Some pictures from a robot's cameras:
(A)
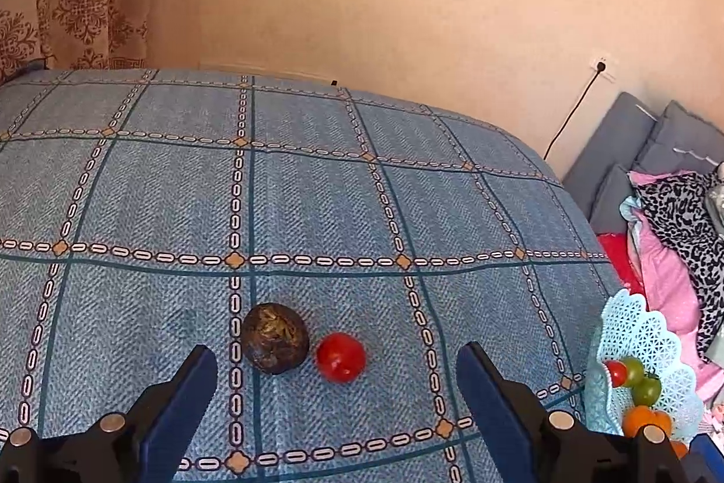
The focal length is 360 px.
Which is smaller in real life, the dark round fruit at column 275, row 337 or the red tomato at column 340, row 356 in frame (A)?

The red tomato.

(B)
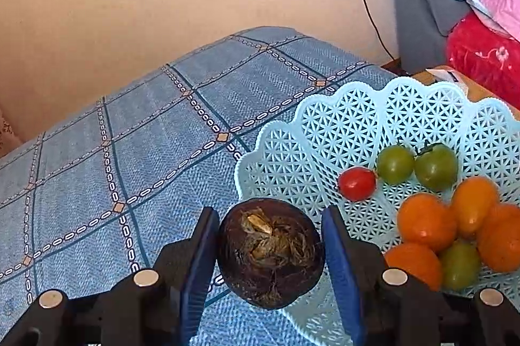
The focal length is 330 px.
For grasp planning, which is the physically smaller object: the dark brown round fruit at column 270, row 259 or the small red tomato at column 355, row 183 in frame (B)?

The small red tomato.

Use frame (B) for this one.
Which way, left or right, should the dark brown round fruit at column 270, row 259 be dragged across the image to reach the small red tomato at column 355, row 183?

Right.

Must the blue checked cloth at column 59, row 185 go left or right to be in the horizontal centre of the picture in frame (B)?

Right.

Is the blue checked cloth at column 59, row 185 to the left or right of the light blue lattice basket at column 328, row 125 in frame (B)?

Left.

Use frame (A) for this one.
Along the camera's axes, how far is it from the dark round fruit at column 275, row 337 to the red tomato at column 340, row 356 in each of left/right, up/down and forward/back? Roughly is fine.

Right 4 cm, down 1 cm, forward 0 cm.

